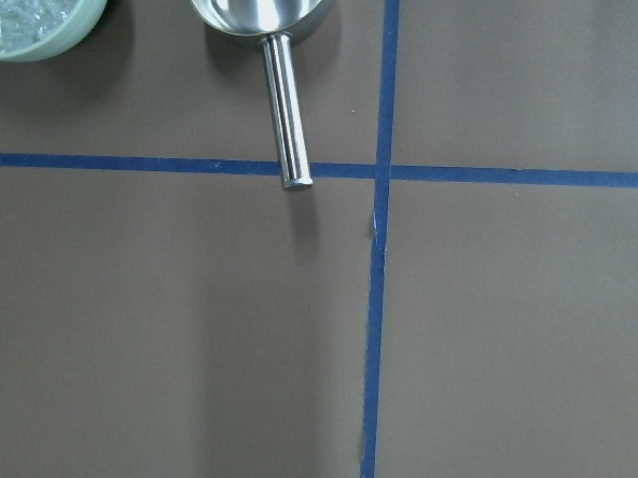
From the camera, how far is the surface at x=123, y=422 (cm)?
around 37.2 centimeters

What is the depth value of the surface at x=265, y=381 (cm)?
around 35.9 centimeters

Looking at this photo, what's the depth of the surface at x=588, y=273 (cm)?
around 33.1 centimeters

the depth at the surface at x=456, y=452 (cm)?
around 34.4 centimeters

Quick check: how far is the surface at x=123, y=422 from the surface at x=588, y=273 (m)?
around 0.347 meters

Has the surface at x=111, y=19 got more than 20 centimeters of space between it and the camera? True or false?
true

